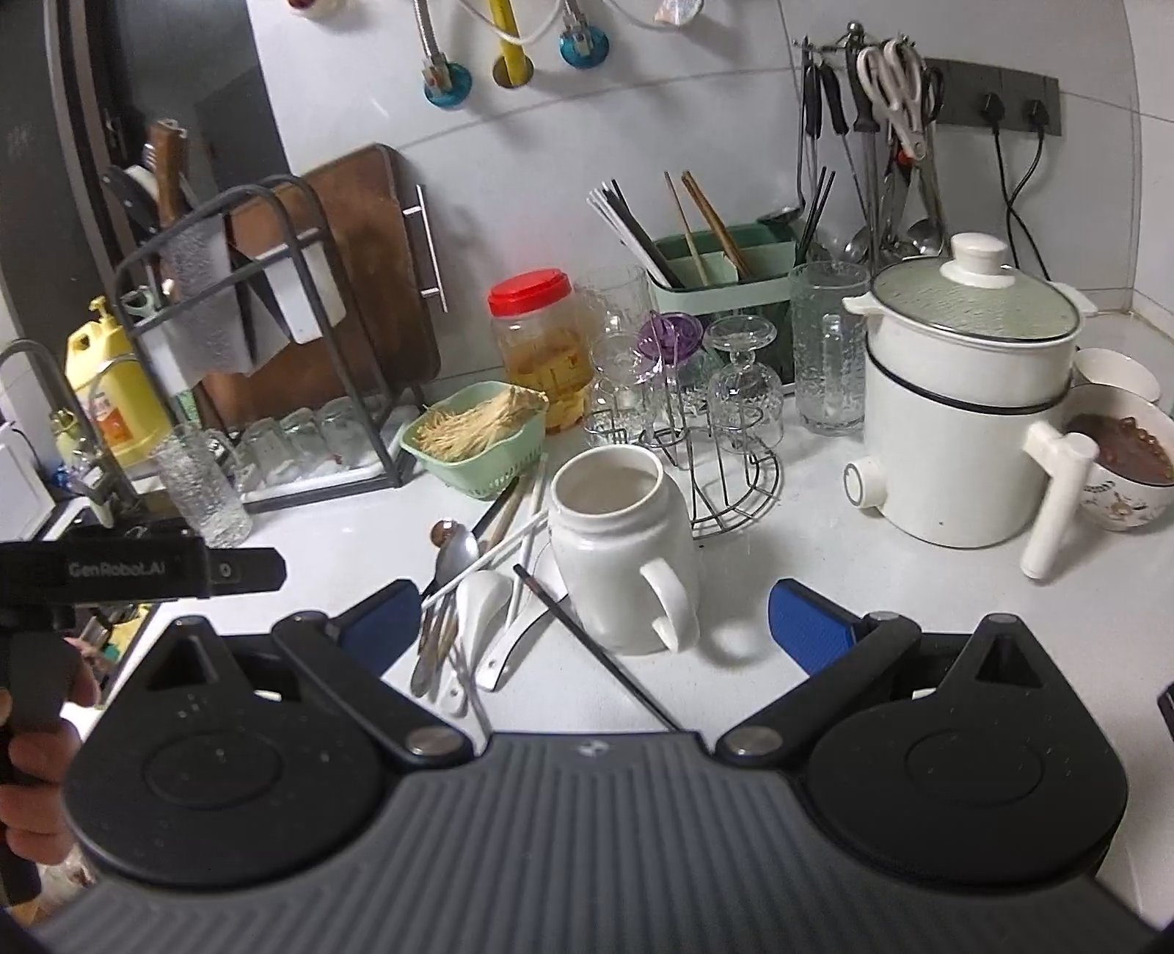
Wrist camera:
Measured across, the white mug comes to 3.3 inches.
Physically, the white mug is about 5.5 inches in length.
